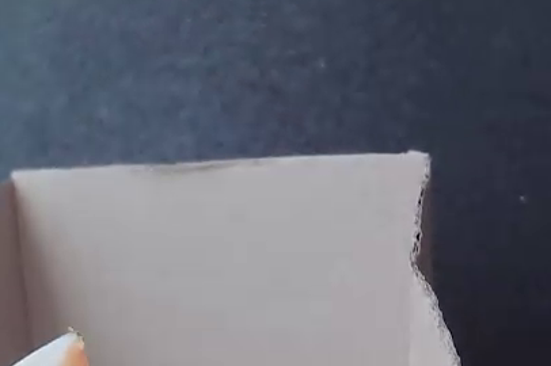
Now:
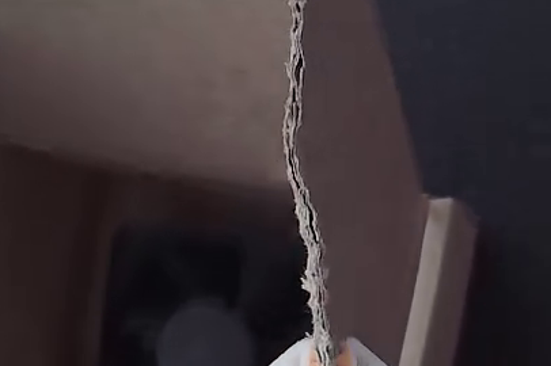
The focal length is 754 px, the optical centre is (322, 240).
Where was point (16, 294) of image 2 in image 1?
out of view
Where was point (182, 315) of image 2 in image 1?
out of view
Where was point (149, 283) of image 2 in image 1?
out of view
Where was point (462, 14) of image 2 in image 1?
[507, 313]
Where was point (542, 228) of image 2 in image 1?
out of view
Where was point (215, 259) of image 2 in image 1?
out of view
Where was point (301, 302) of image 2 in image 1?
out of view
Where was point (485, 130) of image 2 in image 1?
out of view
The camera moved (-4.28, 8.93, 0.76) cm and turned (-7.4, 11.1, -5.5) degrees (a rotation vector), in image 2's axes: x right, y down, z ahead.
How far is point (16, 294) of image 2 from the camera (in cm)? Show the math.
Same point in image 1: out of view, so can't triangulate
Depth by eye ≈ 28.5 cm
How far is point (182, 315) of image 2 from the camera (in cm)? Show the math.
Same point in image 1: out of view, so can't triangulate
Depth by eye ≈ 29.2 cm
